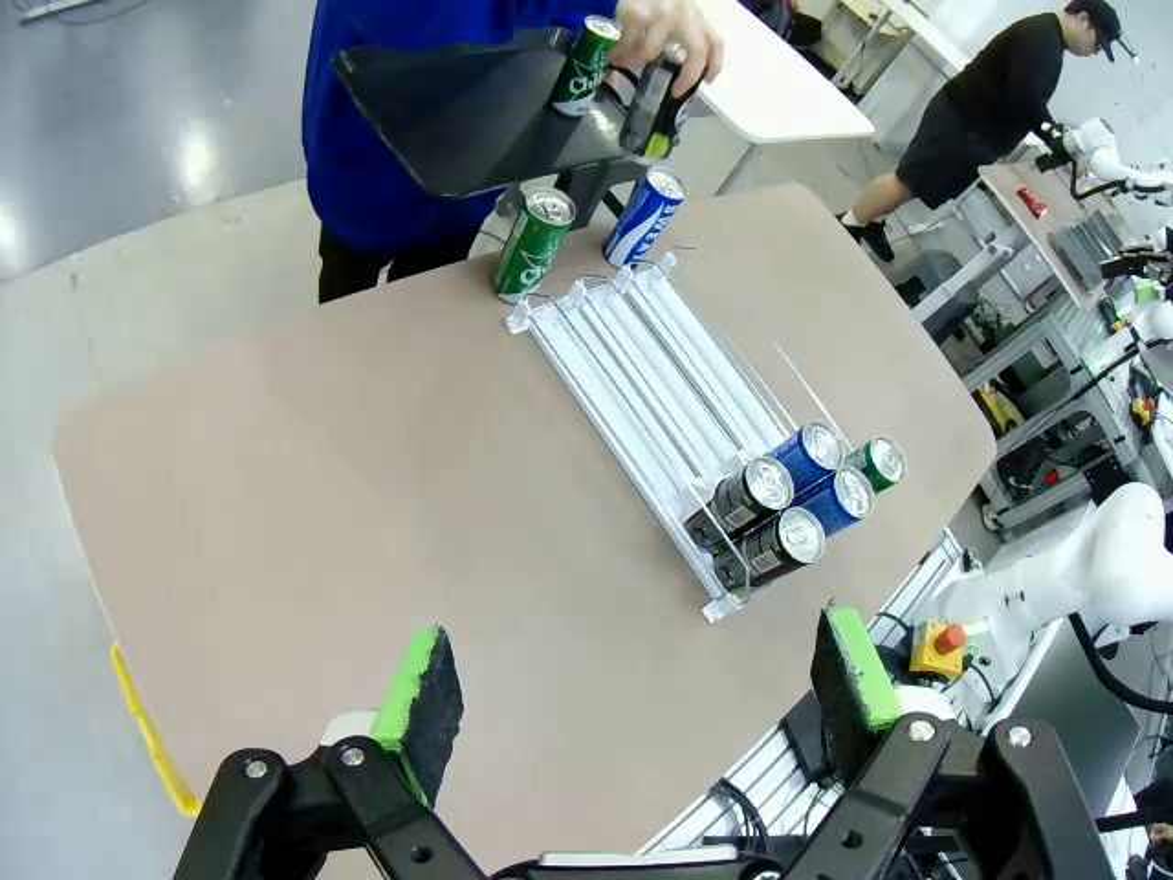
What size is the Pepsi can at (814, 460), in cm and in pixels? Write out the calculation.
True size ≈ 5.0 cm
Opposite edges: (796, 433), (826, 477)
Size in the image = √((826 − 796)² + (477 − 433)²) = 53 px
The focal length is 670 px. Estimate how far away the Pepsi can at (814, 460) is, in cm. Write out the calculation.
Depth = focal length × true size / size in the image = 670 × 5.0 / 53 = 63.2 cm
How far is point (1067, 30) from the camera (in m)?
1.394
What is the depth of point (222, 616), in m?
0.466
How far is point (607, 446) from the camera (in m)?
0.674
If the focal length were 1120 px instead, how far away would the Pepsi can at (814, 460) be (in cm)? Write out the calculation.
Depth = focal length × true size / size in the image = 1120 × 5.0 / 53 = 105.7 cm
